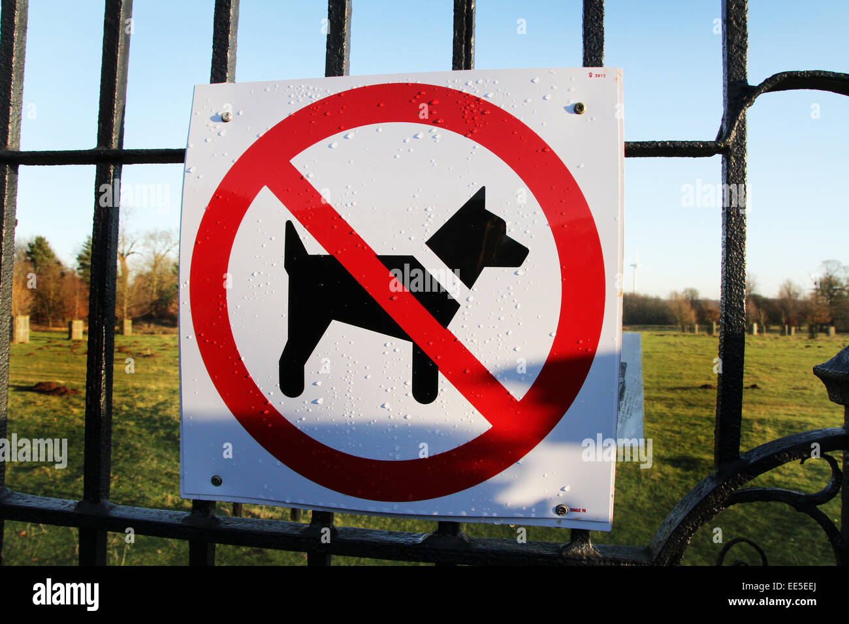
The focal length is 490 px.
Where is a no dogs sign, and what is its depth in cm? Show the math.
Position in the image: (404, 293)
Opposite edges: (302, 503), (512, 72)
Apparent span = √((512 − 302)² + (503 − 72)²) = 479 px
Physical span ≈ 44.0 cm
Distance from the camera = focal length × physical span / apparent span = 490 × 44.0 / 479 = 45.0 cm
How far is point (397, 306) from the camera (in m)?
0.446
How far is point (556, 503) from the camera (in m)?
0.438
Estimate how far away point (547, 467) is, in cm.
43.8
